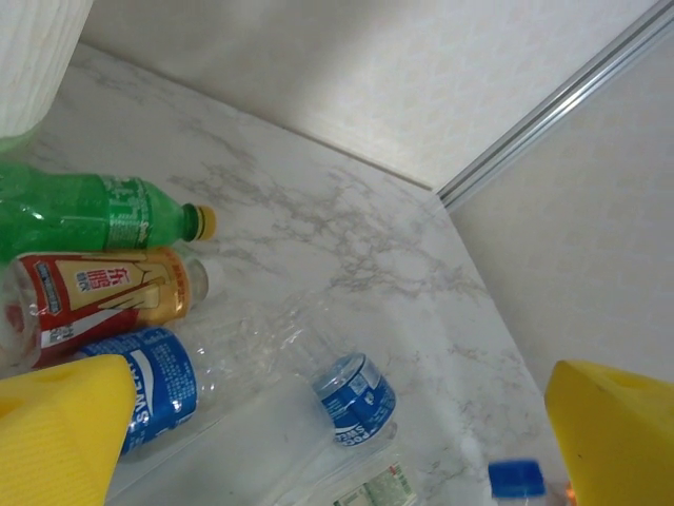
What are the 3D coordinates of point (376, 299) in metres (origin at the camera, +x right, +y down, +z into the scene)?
(0.049, 0.059, 0.501)

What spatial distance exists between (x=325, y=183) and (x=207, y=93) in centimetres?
19.4

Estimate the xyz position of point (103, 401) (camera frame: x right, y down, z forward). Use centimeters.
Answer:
(-4.8, 3.1, 8.5)

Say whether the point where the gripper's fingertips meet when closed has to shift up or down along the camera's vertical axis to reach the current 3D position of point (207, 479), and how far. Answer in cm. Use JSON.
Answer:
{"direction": "down", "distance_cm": 9.1}

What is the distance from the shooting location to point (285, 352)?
1.211 ft

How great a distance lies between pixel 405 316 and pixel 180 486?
0.35 metres

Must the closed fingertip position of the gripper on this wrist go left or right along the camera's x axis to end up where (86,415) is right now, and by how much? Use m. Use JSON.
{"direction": "left", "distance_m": 0.050}

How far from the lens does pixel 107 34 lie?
44.4cm

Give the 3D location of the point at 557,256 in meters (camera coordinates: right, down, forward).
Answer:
(0.376, 0.009, 0.695)

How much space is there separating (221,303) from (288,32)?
13.38 inches

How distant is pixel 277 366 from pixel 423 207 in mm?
491

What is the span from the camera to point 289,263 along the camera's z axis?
43.9cm

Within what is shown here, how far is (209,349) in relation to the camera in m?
0.32

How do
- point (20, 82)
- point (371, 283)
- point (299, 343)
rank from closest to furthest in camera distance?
point (20, 82), point (299, 343), point (371, 283)

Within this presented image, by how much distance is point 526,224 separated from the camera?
2.455 feet

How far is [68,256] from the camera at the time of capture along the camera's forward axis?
0.24m

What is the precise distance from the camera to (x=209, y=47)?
484mm

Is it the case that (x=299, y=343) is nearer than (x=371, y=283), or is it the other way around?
(x=299, y=343)

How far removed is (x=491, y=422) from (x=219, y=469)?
39.1cm

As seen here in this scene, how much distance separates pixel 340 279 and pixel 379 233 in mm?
144

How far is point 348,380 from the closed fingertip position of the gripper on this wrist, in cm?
23.1

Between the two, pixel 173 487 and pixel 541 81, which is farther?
pixel 541 81

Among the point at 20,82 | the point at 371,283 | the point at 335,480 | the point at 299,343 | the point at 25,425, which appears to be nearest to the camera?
the point at 25,425

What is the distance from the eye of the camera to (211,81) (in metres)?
0.52

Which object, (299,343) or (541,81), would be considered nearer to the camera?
(299,343)

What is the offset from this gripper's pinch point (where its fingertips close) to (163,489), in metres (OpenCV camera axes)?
(-0.086, 0.089, 0.108)

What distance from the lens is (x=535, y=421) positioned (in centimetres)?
57.2
